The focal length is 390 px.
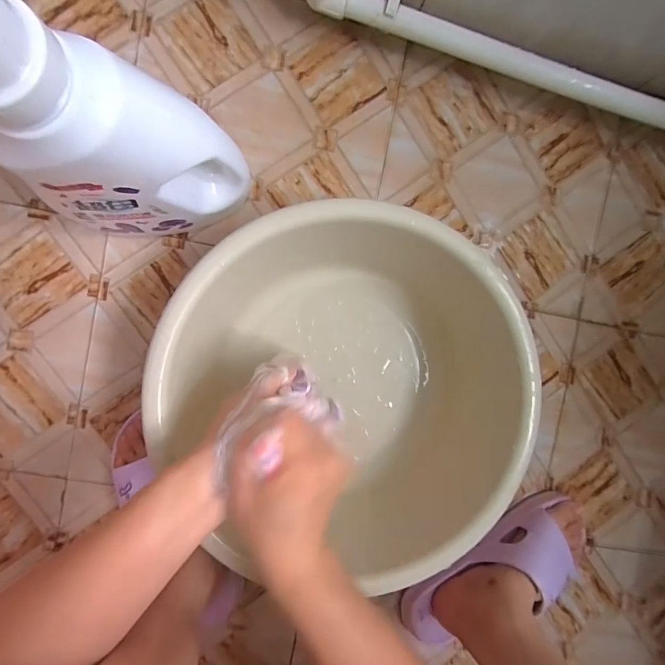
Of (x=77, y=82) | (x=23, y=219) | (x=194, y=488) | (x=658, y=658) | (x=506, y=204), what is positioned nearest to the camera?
(x=77, y=82)

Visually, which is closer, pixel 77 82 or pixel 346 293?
pixel 77 82

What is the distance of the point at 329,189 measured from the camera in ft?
1.553

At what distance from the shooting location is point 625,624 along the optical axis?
54.4cm

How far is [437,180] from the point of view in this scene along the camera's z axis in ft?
1.580

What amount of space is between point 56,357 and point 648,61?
74.4cm

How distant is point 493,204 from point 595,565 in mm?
509

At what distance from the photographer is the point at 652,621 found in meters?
0.546

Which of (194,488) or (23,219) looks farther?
(23,219)

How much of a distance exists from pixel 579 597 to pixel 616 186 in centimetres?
55.5

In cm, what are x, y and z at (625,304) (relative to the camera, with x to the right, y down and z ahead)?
(39.1, -3.7, 52.0)

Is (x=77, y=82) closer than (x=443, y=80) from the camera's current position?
Yes

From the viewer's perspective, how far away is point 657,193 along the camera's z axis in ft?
1.654

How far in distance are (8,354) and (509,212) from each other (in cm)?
62.4

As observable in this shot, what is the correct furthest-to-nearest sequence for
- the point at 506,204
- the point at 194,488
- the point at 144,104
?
the point at 506,204, the point at 194,488, the point at 144,104

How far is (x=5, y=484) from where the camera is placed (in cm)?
44.9

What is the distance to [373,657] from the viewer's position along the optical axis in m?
0.255

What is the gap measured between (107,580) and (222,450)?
0.330 feet

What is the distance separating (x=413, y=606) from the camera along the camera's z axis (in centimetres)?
49.5

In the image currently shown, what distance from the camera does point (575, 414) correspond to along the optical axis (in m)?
0.525

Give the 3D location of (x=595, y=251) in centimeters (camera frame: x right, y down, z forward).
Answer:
(34.4, -10.6, 51.2)

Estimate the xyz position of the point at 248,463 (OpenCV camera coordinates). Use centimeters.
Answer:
(-5.5, 8.6, 25.6)

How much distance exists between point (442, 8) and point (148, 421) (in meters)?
0.531
